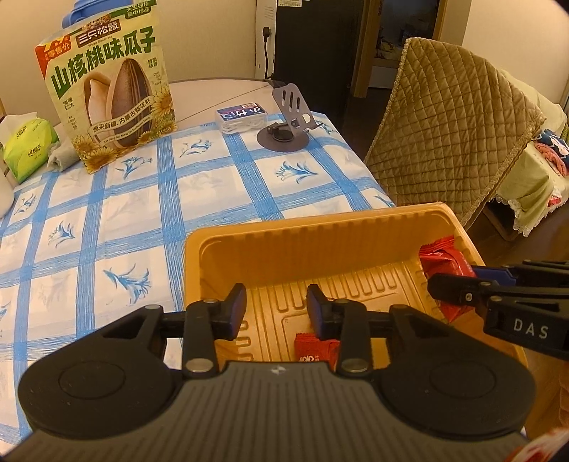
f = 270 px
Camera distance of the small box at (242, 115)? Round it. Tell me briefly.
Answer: It's about 43 cm away.
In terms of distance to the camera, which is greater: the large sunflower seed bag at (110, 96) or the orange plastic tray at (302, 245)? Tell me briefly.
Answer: The large sunflower seed bag is more distant.
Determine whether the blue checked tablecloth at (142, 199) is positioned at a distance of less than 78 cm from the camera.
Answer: yes
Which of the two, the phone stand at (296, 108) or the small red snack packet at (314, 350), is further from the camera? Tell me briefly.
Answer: I think the phone stand.
